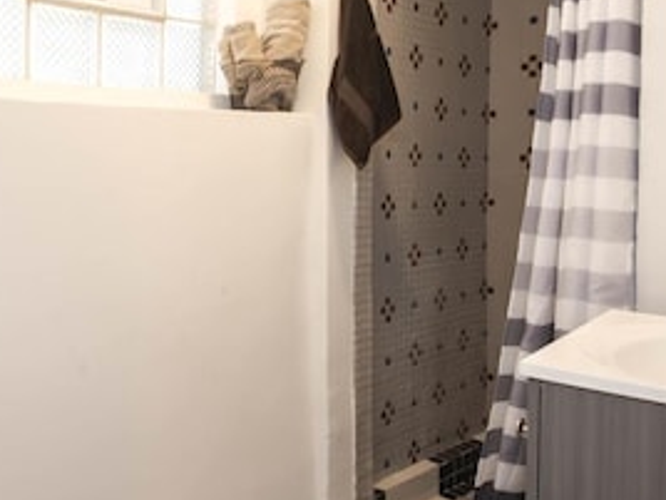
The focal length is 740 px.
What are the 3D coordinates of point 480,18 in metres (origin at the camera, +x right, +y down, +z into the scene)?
(0.53, -0.86, 2.89)

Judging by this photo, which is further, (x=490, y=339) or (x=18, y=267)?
(x=490, y=339)

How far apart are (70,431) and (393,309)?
1287 millimetres

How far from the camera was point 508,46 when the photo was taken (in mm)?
2927

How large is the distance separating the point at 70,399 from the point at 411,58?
1590 mm

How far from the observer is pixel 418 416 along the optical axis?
8.76ft

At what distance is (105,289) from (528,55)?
6.52ft

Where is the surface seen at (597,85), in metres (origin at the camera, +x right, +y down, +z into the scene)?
(0.56, -0.37, 1.78)

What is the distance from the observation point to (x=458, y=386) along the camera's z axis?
288 cm

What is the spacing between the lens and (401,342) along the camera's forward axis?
2.55m

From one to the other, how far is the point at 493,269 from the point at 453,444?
0.66 metres

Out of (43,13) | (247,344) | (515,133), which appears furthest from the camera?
(515,133)

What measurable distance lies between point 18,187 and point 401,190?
1.45 meters

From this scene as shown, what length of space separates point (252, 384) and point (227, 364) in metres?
0.11

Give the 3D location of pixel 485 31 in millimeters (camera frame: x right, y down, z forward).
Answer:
(549, -828, 2927)

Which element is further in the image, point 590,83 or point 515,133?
point 515,133

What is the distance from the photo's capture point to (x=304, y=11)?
1.93 metres

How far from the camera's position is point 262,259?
1.89 metres

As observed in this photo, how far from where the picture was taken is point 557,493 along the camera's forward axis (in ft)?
4.41

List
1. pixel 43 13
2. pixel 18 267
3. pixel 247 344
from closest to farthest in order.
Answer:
pixel 18 267 → pixel 43 13 → pixel 247 344

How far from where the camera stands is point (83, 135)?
4.55 feet

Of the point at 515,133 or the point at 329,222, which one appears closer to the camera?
the point at 329,222

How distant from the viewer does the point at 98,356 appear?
4.88 ft
